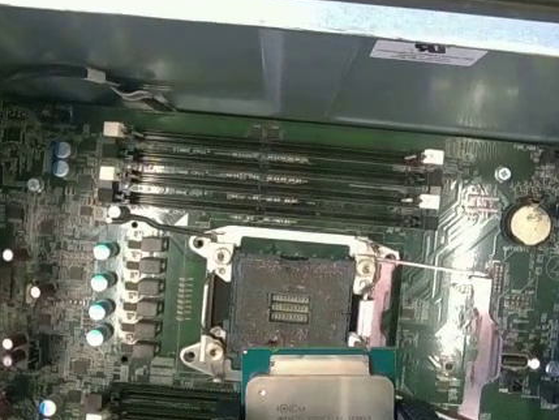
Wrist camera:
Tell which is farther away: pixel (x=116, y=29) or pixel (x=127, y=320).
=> Pixel (x=127, y=320)
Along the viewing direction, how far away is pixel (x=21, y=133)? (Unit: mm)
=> Around 255 millimetres
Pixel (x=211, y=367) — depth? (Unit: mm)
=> Around 252 millimetres
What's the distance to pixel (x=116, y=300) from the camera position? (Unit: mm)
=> Around 253 millimetres
